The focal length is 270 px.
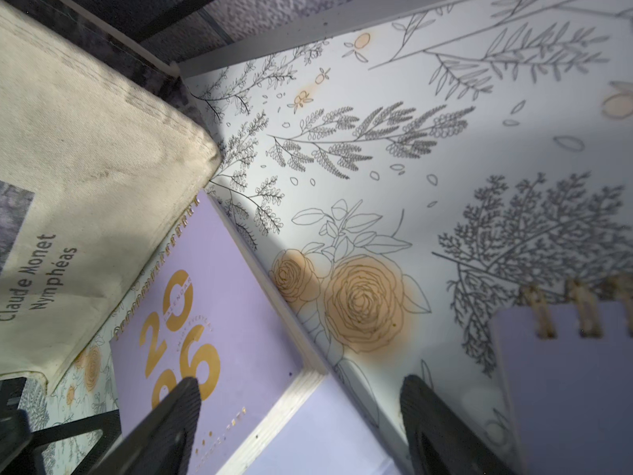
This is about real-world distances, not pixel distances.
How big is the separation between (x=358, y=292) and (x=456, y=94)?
0.289ft

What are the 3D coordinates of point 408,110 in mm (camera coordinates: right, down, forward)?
(41, -54, 125)

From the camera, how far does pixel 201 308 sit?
0.500ft

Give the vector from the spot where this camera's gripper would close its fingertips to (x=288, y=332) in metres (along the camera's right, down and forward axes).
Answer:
(-0.006, -0.012, 0.023)

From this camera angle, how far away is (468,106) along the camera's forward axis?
11.2 cm

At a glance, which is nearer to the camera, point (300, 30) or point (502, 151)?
point (502, 151)

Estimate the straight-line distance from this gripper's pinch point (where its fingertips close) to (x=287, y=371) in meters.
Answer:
0.020

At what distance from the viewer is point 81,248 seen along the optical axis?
20.2 centimetres

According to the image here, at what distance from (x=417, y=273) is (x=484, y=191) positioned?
0.037 metres

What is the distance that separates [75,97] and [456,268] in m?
0.224

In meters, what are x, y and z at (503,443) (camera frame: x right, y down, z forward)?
(0.057, 0.059, 0.086)

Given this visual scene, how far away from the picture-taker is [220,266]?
0.494 feet

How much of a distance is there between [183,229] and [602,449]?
0.688 feet

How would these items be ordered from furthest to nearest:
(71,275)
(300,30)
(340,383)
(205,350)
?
(71,275), (300,30), (205,350), (340,383)

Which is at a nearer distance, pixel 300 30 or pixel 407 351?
pixel 407 351

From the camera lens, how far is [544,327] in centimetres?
8.1

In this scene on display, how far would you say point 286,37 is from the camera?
18.6 centimetres

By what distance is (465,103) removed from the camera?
114 mm

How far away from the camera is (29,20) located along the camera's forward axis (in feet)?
0.415

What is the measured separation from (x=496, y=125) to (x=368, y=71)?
68mm

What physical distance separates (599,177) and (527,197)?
0.057 ft

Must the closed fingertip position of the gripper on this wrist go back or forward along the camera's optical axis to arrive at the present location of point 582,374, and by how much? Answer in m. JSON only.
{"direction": "back", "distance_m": 0.021}

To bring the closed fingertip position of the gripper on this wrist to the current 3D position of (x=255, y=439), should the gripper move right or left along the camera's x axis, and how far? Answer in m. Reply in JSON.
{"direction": "left", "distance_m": 0.023}

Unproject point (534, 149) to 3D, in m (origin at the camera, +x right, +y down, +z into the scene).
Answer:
(0.075, -0.029, 0.098)

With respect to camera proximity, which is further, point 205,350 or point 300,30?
point 300,30

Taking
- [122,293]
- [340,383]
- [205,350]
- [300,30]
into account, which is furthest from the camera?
[122,293]

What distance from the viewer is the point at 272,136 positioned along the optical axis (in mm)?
172
